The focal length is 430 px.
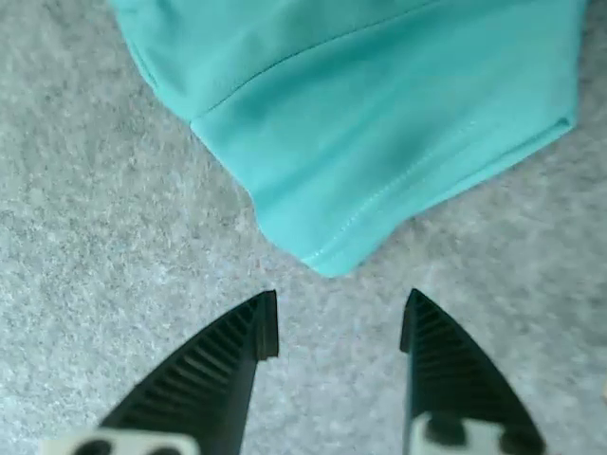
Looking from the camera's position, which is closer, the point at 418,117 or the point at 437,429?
the point at 437,429

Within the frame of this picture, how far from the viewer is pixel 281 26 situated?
0.508 ft

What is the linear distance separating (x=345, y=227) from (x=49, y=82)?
0.450 feet

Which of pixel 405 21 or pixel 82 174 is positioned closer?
pixel 405 21

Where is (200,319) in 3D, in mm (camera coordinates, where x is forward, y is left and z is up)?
(211, 50, -45)

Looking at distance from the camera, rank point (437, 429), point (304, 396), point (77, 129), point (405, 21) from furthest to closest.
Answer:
point (304, 396), point (77, 129), point (405, 21), point (437, 429)

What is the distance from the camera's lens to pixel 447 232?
0.564ft

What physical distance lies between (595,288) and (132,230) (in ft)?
0.64

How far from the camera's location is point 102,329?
0.23 m

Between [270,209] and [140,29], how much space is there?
0.08 metres

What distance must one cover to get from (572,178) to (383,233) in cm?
7.0

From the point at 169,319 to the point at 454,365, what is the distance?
0.16 m

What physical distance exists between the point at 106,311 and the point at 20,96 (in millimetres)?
107

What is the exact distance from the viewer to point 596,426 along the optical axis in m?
0.19

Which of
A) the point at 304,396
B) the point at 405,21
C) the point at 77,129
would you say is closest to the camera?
the point at 405,21

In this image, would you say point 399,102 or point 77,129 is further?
point 77,129

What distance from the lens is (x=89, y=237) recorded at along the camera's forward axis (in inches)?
8.05

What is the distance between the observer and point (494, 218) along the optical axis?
6.52 inches

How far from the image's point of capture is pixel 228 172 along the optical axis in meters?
0.18

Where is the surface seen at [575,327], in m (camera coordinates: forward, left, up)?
(0.174, -0.111, -0.040)

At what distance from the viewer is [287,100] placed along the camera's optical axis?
0.16m

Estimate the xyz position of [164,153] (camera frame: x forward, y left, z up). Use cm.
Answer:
(18.2, 5.8, 3.2)

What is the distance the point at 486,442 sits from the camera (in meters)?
0.07
